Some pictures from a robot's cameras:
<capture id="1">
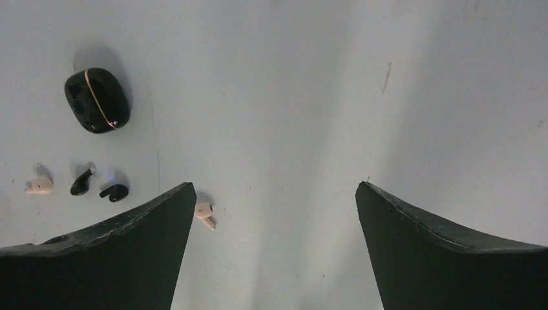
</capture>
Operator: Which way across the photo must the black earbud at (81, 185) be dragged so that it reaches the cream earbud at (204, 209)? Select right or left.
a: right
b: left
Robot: a
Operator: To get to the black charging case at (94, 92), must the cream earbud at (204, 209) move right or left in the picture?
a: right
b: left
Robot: b
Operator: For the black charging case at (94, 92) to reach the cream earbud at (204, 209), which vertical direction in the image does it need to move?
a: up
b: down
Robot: b
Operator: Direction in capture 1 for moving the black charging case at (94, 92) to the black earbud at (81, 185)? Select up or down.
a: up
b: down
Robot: b
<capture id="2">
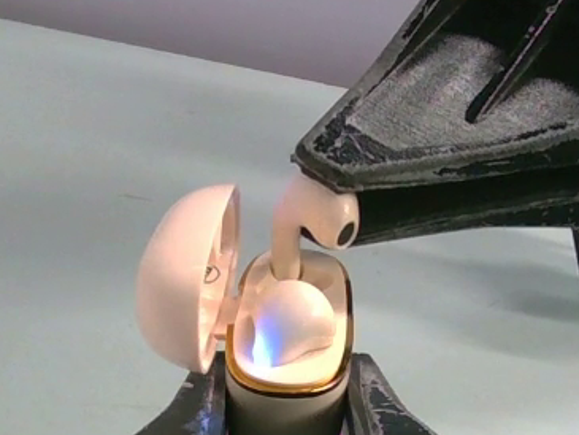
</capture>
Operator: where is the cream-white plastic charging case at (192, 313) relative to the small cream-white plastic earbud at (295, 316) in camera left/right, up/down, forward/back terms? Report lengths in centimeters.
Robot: left: 1.7 centimetres / up: 0.1 centimetres / back: 0.4 centimetres
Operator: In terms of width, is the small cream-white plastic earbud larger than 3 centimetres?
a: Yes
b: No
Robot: b
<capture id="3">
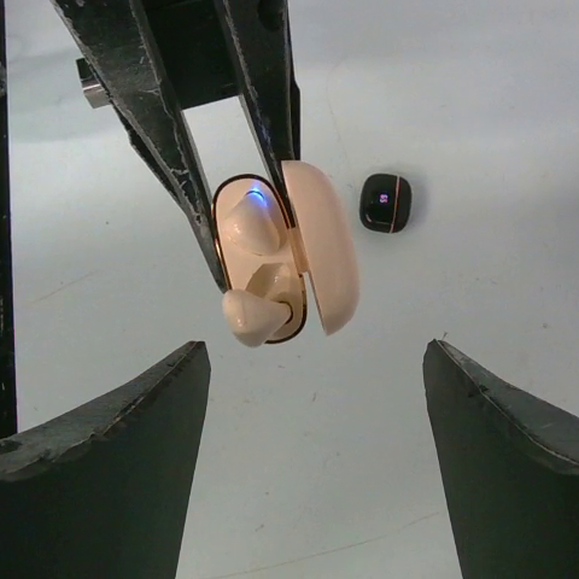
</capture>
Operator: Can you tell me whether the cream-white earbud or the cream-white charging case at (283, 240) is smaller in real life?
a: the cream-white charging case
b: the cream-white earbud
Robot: b
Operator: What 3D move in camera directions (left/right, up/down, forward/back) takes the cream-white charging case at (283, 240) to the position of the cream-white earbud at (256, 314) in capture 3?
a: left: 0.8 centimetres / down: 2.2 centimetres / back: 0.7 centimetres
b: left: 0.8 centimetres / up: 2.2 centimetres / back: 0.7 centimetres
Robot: a
